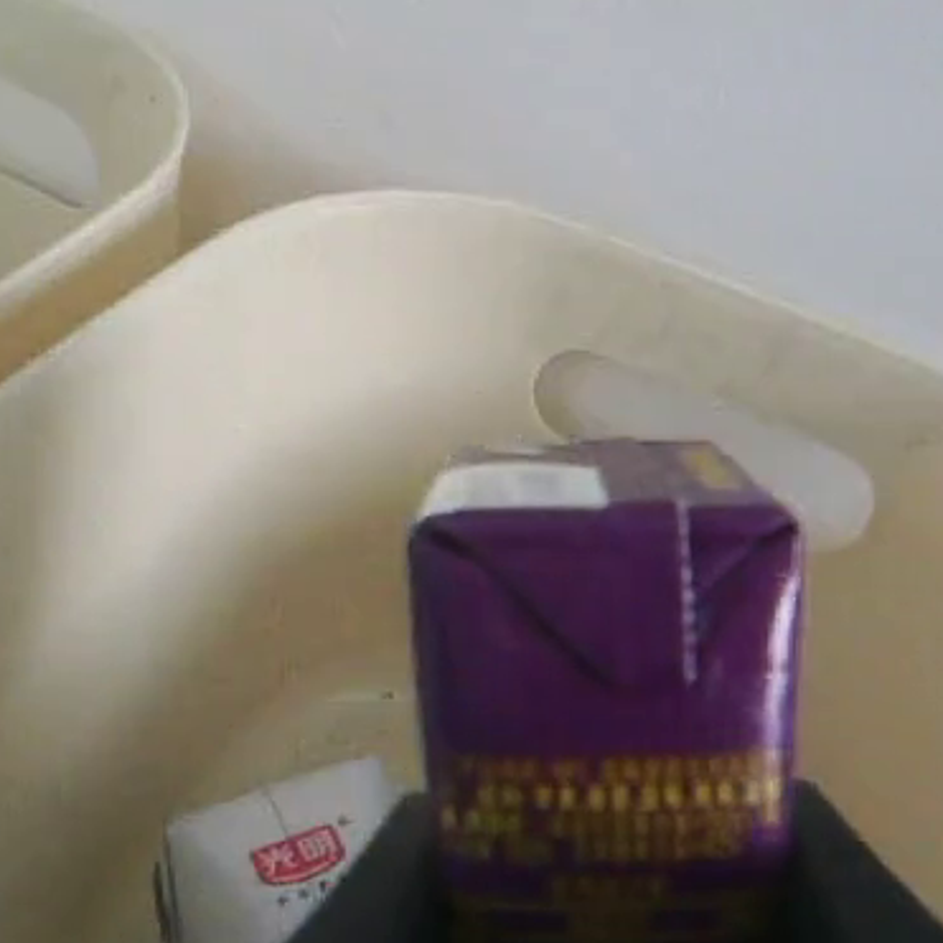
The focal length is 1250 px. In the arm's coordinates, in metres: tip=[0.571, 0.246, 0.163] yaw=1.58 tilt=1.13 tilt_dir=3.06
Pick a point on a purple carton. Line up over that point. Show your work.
Purple carton: pixel (606, 725)
Going straight down, the gripper lands at: (600, 876)
Gap right in the image ≈ -0.007 m
Gap up in the image ≈ -0.011 m, after correcting for the viewing angle (in raw pixels, the point is above the landing spot)
Image right, in the arm's axes = (cos(yaw), sin(yaw)) = (cos(1.58), sin(1.58)) = (-0.009, 1.000)
Image up, in the arm's axes = (-sin(yaw), cos(yaw)) = (-1.000, -0.009)
Move = gap right · image right + gap up · image up = -0.007 · (-0.009, 1.000) + (-0.011) · (-1.000, -0.009) = (0.011, -0.007) m
New position = tip + move = (0.571, 0.246) + (0.011, -0.007) = (0.582, 0.239) m
Distance to move = √(0.011² + (-0.007)²) = 0.013 m
Lined up before moving (within 0.02 m)? 0.013 < 0.02, so yes
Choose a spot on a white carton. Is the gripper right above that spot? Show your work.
White carton: pixel (268, 873)
Going straight down, the gripper lands at: (600, 876)
Gap right in the image ≈ -0.040 m
Gap up in the image ≈ 0.060 m
Image right, in the arm's axes = (cos(yaw), sin(yaw)) = (cos(1.58), sin(1.58)) = (-0.009, 1.000)
Image up, in the arm's axes = (-sin(yaw), cos(yaw)) = (-1.000, -0.009)
Move = gap right · image right + gap up · image up = -0.040 · (-0.009, 1.000) + 0.060 · (-1.000, -0.009) = (-0.060, -0.041) m
New position = tip + move = (0.571, 0.246) + (-0.060, -0.041) = (0.511, 0.205) m
Distance to move = √((-0.060)² + (-0.041)²) = 0.073 m
Lined up (within 0.02 m)? 0.073 ≥ 0.02, so no
